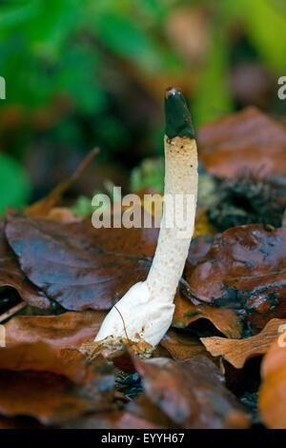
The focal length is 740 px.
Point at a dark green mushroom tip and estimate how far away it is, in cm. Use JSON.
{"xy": [177, 115], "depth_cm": 30.4}
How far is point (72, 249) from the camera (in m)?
0.36
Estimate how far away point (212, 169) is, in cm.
47.1
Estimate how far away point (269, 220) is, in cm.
39.3
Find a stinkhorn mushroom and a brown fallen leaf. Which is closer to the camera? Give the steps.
Stinkhorn mushroom: pixel (171, 244), depth ≈ 32.5 cm
Brown fallen leaf: pixel (80, 259), depth ≈ 35.9 cm
Comparison: 32.5 < 35.9
Closer: stinkhorn mushroom
